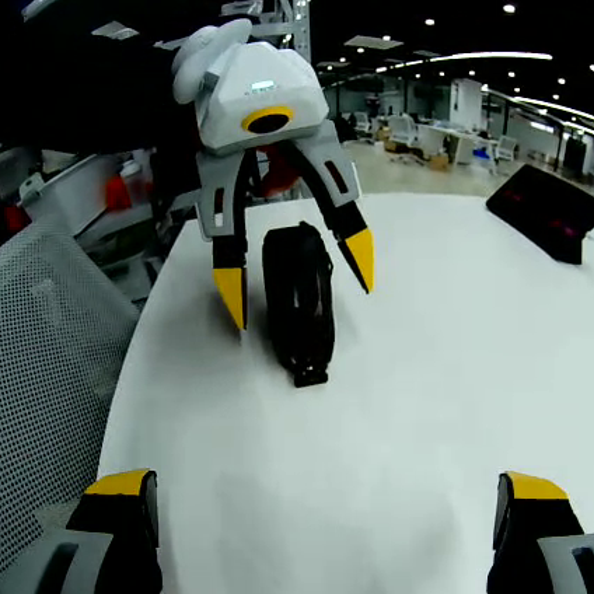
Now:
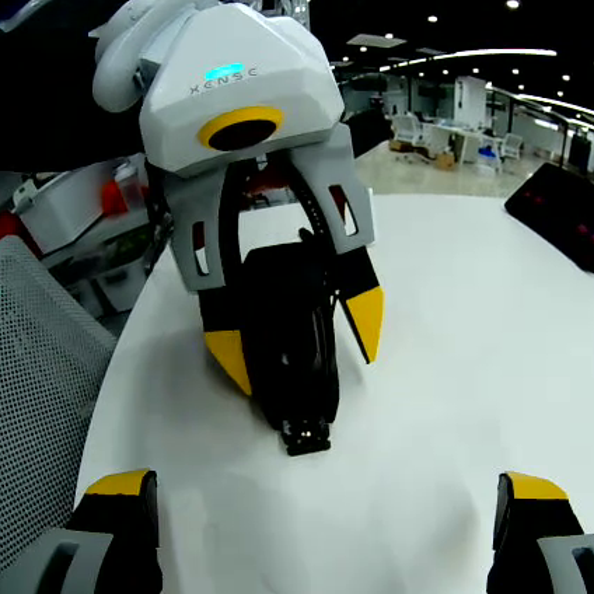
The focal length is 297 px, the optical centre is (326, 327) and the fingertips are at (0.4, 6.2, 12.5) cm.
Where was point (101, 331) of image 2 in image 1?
[125, 304]
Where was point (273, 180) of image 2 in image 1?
[279, 164]
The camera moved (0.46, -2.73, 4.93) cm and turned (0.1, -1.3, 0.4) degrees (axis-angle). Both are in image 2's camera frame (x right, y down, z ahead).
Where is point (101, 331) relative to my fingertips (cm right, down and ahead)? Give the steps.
Same point in image 1: (125, 304)
Lens distortion: too large to triangulate
Depth ~ 23.6 cm
Right of the camera ~ -22.5 cm
Down from the camera ~ 0.3 cm
From the fingertips = (right, down, depth) - fingertips = (-22.5, 0.3, 23.6) - (0.4, 6.2, 12.5) = (-22.9, -5.9, 11.1) cm
Is that point where the fingertips would close? no
